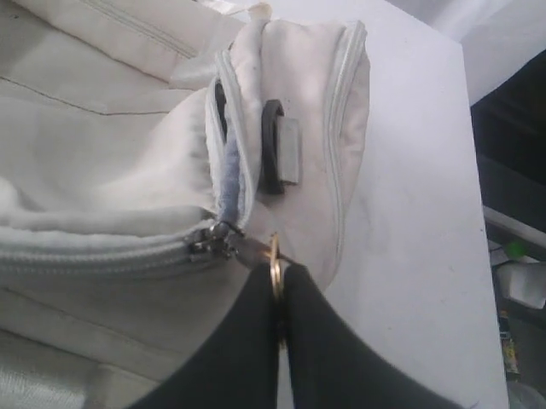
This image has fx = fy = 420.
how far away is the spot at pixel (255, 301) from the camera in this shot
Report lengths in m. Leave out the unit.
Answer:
0.095
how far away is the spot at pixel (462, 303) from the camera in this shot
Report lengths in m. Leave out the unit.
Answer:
0.406
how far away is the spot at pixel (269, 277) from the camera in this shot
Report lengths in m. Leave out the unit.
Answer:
0.107
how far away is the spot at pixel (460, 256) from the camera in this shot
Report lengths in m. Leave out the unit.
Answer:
0.437
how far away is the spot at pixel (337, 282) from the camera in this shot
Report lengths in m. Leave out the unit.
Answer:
0.358
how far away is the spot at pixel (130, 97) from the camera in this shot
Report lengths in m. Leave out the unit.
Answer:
0.352
